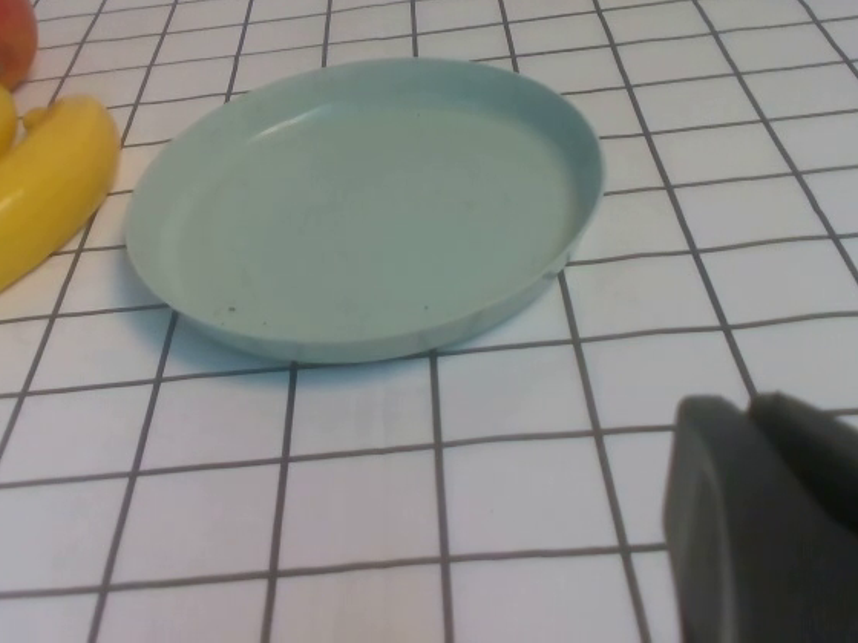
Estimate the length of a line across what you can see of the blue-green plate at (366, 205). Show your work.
Actual size ~ 19.1 cm
Edges: (126, 241), (602, 182)
Size in pixels = sqrt((602 - 126)**2 + (241 - 182)**2) = 480 px
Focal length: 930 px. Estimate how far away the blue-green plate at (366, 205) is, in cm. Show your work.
Depth = focal length * actual size / size in pixels = 930 * 19.1 / 480 = 37.0 cm
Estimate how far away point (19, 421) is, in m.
0.335
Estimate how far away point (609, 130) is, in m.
0.424
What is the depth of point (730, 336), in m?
0.322
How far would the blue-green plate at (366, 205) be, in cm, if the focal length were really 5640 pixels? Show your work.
Depth = focal length * actual size / size in pixels = 5640 * 19.1 / 480 = 224.4 cm
